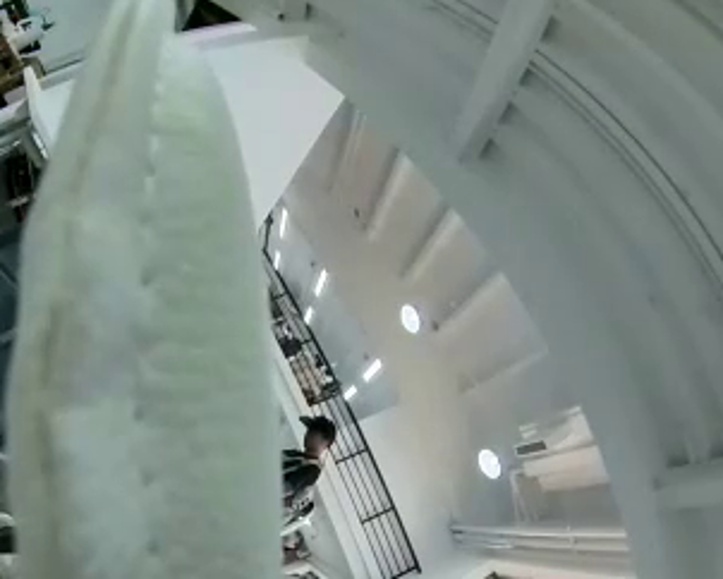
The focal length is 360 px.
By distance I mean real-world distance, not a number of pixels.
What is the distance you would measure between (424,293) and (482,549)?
483.4 centimetres

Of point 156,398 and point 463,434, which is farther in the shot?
point 463,434

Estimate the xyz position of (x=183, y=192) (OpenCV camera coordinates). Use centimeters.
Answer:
(-2.7, -1.7, 5.6)

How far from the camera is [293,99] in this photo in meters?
3.508

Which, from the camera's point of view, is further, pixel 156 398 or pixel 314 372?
pixel 314 372

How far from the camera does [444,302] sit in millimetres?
7445

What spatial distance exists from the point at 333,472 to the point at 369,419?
3.988ft

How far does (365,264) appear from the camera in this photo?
26.044 feet

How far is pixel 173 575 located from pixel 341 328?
761.4 cm

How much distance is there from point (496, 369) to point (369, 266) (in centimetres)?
311.3

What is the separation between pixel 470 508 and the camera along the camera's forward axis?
634.7 centimetres

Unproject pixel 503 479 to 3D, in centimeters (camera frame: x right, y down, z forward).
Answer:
(271.3, 308.2, 617.9)

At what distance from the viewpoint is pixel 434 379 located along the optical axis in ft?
23.806

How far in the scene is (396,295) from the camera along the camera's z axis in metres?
7.808

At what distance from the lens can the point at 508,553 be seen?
5.319 m

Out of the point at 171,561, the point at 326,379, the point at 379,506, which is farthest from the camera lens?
the point at 326,379

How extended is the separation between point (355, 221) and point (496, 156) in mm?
6204

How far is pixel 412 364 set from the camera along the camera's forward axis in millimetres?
7310

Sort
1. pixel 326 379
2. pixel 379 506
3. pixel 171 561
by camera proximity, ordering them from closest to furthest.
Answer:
pixel 171 561 → pixel 379 506 → pixel 326 379

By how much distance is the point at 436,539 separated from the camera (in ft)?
19.873

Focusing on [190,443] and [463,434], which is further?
[463,434]

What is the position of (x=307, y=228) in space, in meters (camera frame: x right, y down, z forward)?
(-1.070, -1.291, 7.892)

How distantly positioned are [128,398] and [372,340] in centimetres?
745.1
